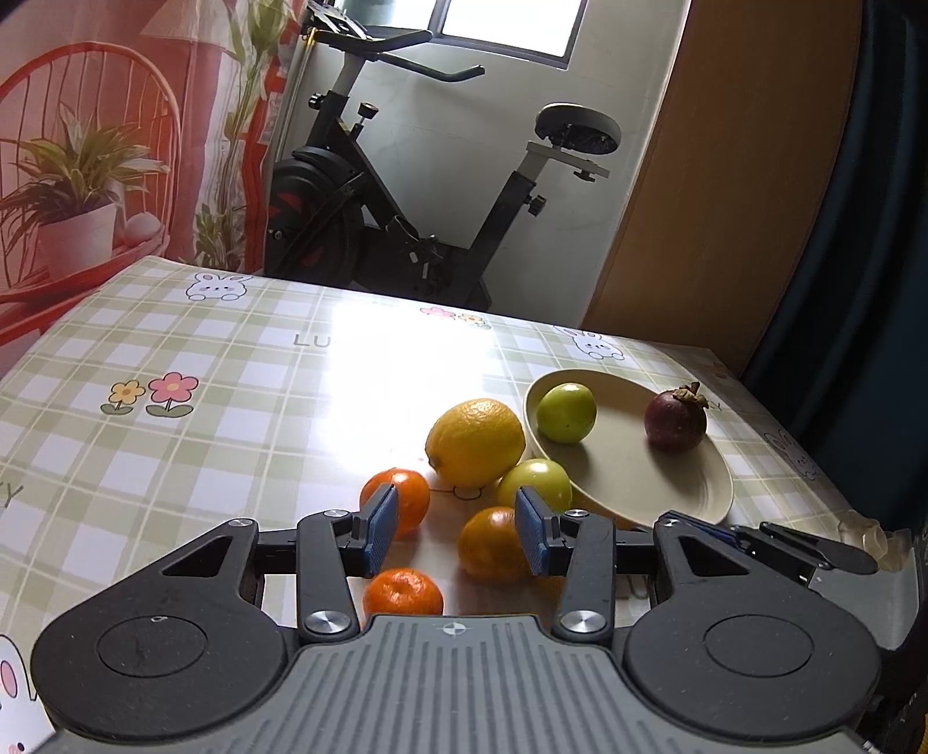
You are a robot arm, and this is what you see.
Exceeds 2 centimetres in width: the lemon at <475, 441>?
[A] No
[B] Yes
B
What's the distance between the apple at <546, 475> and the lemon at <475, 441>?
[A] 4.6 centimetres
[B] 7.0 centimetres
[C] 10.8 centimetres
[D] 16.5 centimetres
A
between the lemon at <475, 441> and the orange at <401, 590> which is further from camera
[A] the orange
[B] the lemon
B
